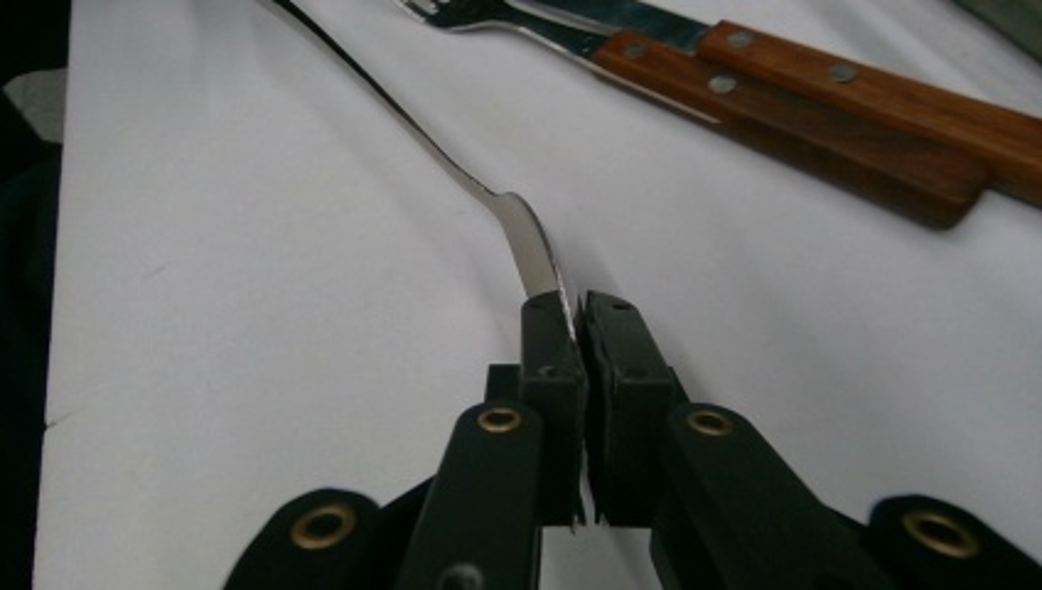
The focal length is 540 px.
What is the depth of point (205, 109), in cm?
18.0
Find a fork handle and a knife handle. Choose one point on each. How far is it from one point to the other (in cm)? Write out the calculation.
Fork handle: pixel (888, 136), depth: about 12.0 cm
Knife handle: pixel (910, 173), depth: about 11.6 cm
Gap in the image plane: about 1.0 cm
Depth gap = 12.0 - 11.6 = 0.4 cm
Distance = sqrt(gap in the image plane^2 + depth gap^2) = sqrt(1.0^2 + 0.4^2) = 1.1 cm
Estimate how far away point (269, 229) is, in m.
0.151
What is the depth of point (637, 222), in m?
0.132
